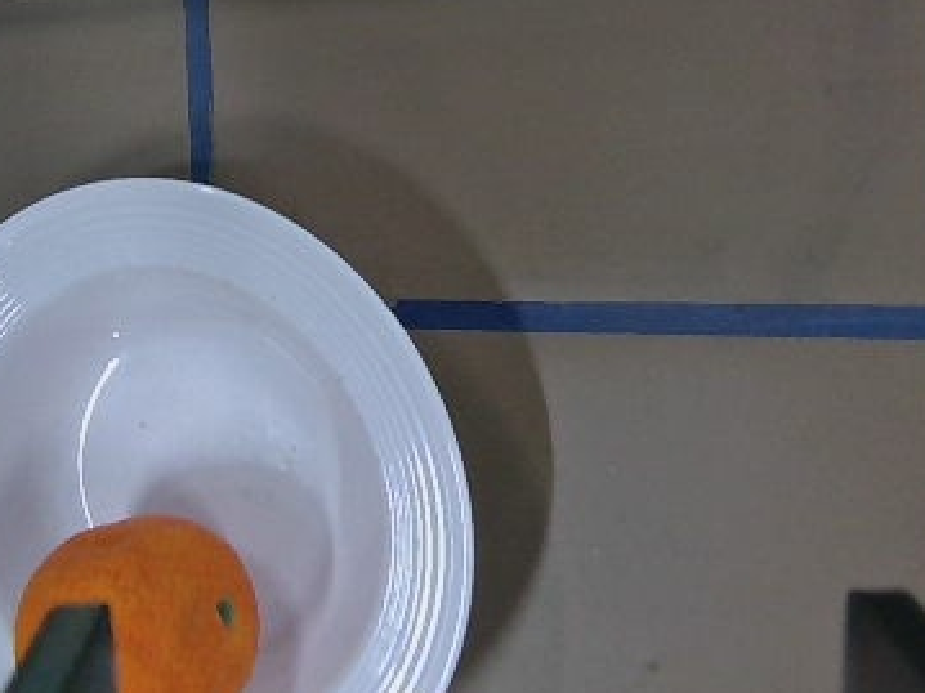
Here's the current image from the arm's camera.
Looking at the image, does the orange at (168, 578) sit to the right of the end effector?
No.
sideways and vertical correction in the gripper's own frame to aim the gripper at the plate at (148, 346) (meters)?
0.096 left; 0.025 down
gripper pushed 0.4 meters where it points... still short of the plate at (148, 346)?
No.
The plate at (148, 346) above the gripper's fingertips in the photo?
Yes.
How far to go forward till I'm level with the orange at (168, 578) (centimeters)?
20.5
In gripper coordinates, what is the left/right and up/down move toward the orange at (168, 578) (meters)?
0.080 left; 0.086 down
